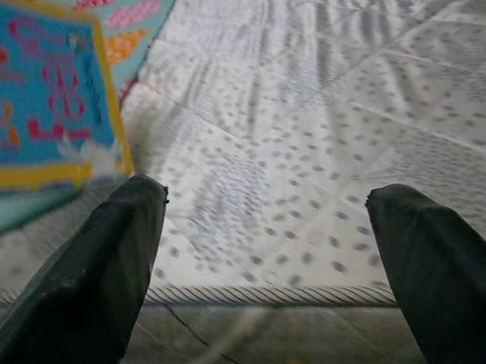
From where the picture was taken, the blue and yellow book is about 244 millimeters away.
